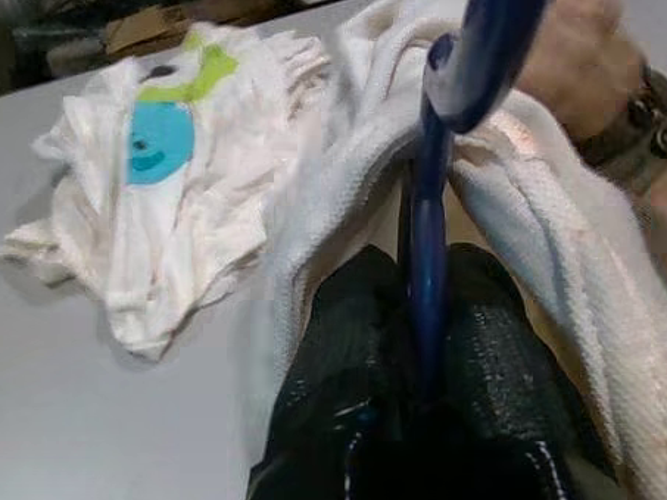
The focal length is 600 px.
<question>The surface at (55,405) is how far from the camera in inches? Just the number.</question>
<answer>13.1</answer>
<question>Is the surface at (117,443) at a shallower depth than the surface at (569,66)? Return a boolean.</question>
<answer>False</answer>
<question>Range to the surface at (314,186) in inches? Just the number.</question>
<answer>3.6</answer>
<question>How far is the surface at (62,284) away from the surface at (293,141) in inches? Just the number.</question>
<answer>8.0</answer>
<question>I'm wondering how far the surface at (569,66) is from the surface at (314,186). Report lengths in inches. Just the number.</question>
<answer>6.4</answer>
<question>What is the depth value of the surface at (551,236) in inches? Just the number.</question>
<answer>3.0</answer>
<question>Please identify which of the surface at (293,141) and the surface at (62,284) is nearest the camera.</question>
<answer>surface at (62,284)</answer>
